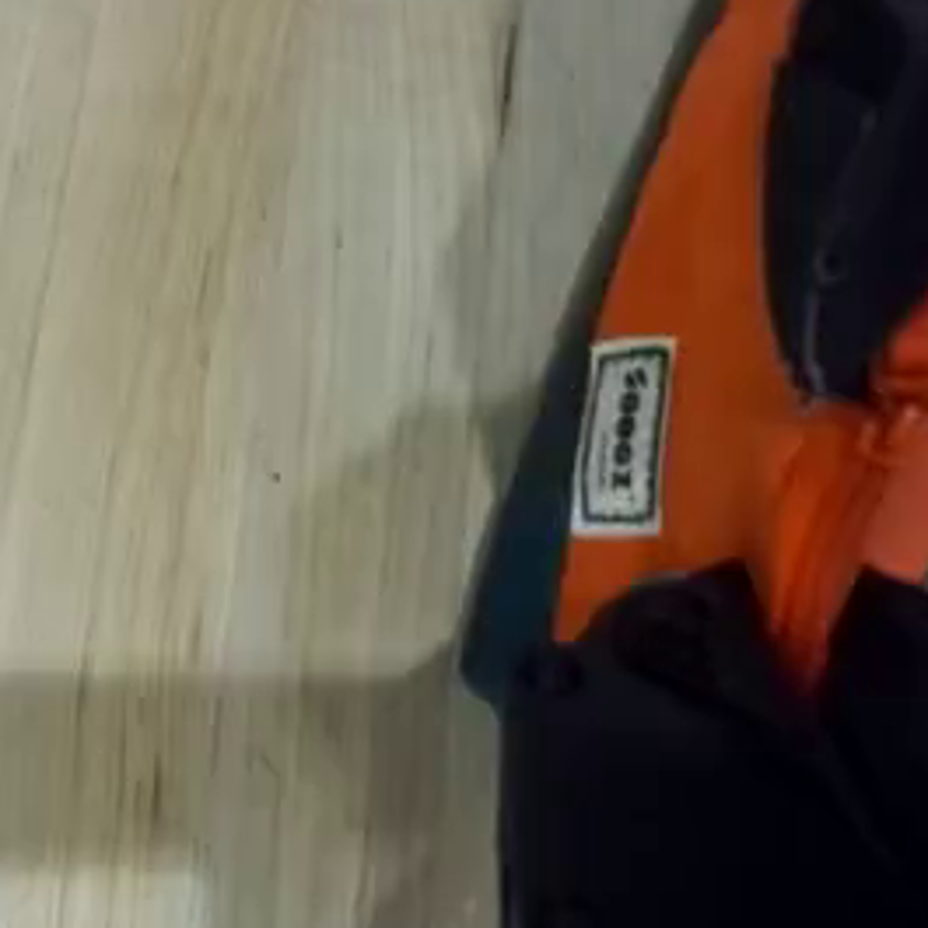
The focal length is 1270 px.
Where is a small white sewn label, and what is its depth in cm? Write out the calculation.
Location: (635, 362)
Edges: (614, 533), (631, 338)
Span in pixels = √((631 − 614)² + (533 − 338)²) = 196 px
Actual span ≈ 3.2 cm
Distance from the camera = focal length × actual span / span in pixels = 1270 × 3.2 / 196 = 20.7 cm
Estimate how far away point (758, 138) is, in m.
0.20
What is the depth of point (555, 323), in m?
0.28
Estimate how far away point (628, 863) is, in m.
0.13
